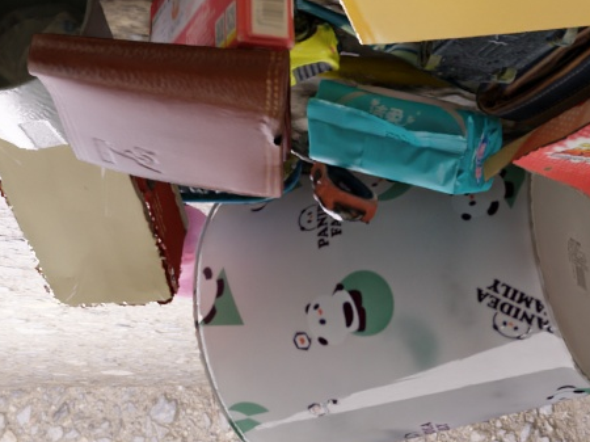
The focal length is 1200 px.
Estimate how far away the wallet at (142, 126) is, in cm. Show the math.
Edges: (27, 66), (290, 84)
Real size ≈ 11.2 cm
Apparent size = √((290 - 27)² + (84 - 66)²) = 264 px
Distance from the camera = focal length · real size / apparent size = 1200 · 11.2 / 264 = 50.9 cm
